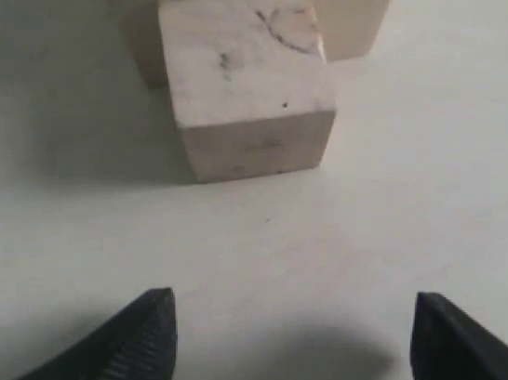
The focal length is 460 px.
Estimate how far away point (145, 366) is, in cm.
9.7
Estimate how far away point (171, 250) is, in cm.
13.7
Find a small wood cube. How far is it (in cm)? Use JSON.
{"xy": [246, 88], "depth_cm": 11.2}
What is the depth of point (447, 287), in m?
0.139
